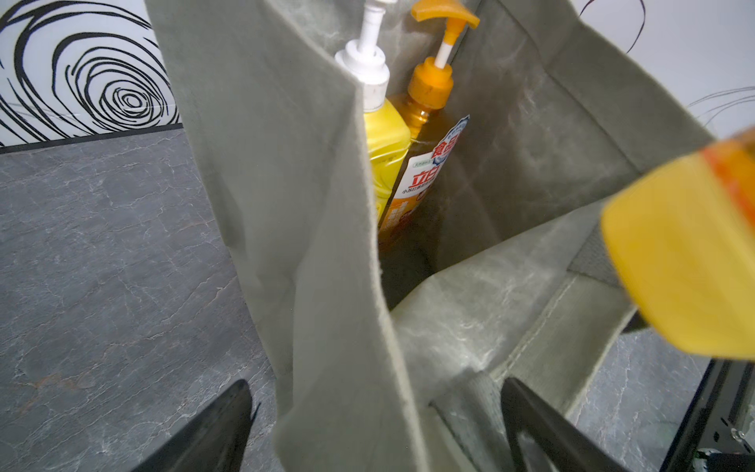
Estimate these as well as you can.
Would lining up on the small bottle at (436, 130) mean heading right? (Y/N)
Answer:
Y.
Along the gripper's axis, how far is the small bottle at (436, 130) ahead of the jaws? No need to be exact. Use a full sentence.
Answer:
Looking down the gripper's axis, the fingertips are behind the small bottle at (436, 130) by 18 cm.
